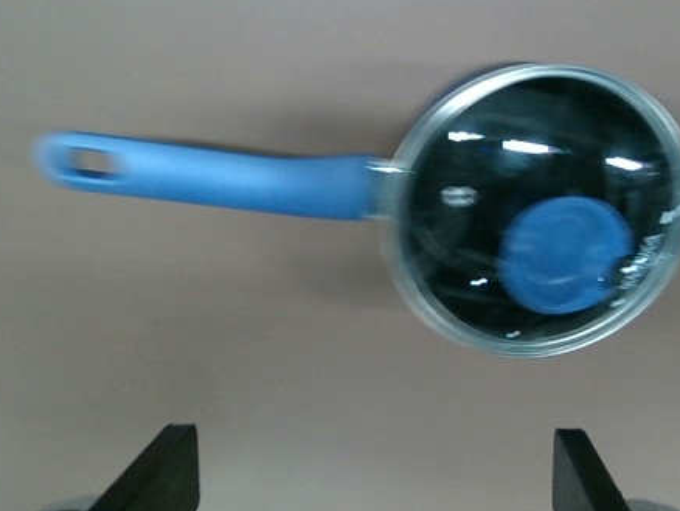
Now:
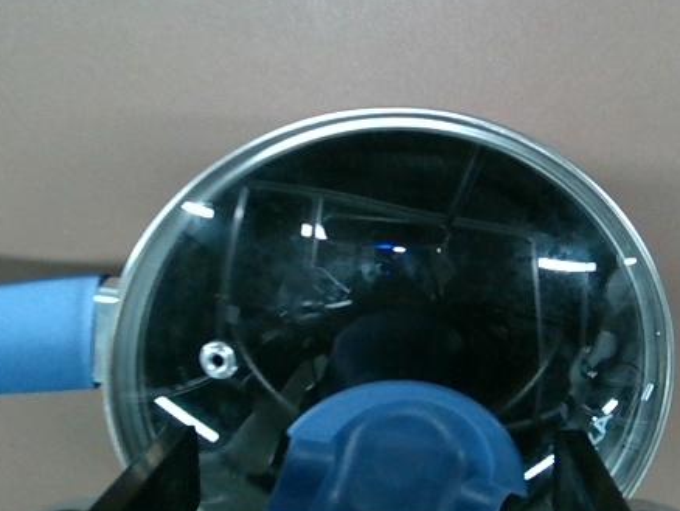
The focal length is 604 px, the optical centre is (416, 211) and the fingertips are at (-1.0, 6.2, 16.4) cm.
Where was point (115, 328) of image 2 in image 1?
[398, 181]
